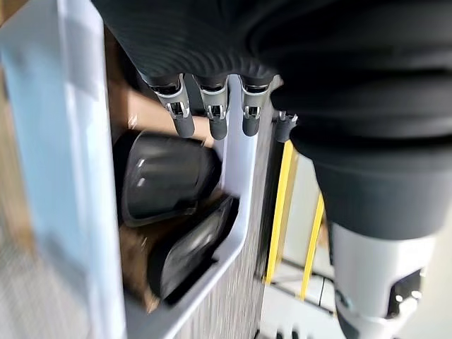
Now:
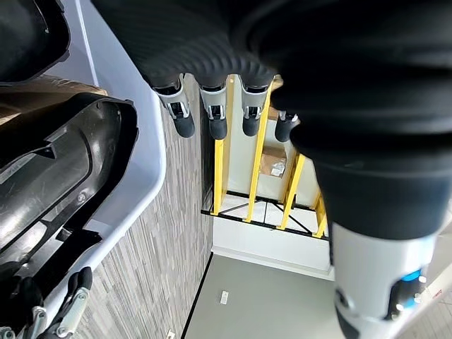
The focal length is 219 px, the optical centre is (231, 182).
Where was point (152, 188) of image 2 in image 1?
[246, 246]
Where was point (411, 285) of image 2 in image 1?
on the gripper
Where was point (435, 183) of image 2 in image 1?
on the gripper
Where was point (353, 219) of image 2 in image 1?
on the gripper
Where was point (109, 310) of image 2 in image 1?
out of view
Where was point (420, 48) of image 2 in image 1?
on the gripper
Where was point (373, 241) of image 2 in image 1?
on the gripper
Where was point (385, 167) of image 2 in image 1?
on the gripper
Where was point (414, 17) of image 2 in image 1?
on the gripper
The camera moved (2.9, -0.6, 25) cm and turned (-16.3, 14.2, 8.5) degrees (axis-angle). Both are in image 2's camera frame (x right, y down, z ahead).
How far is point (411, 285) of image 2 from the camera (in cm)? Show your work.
Match in image 1: it moves with the camera, so can't triangulate
Depth ≈ 6.2 cm
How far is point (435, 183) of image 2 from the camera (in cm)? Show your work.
Match in image 1: it moves with the camera, so can't triangulate
Depth ≈ 5.0 cm
